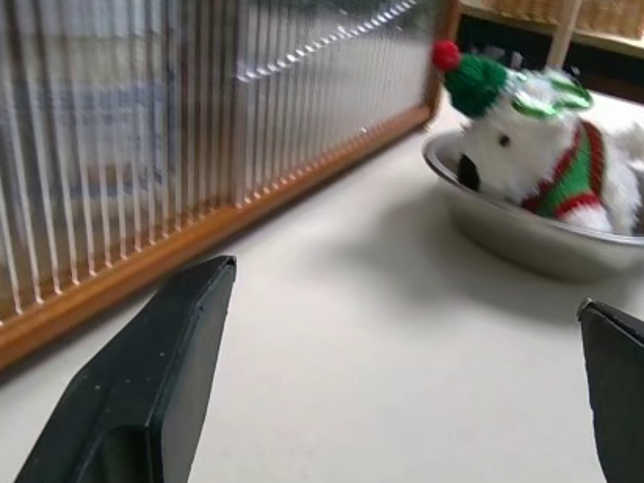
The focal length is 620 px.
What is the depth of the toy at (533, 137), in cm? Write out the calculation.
Real size ≈ 7.4 cm
Endpoints: (509, 200), (560, 72)
Apparent size = √((560 - 509)² + (200 - 72)²) = 138 px
Depth = focal length × real size / apparent size = 620 × 7.4 / 138 = 33.2 cm
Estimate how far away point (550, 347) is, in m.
0.295
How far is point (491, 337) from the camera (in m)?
0.296
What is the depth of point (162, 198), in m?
0.273
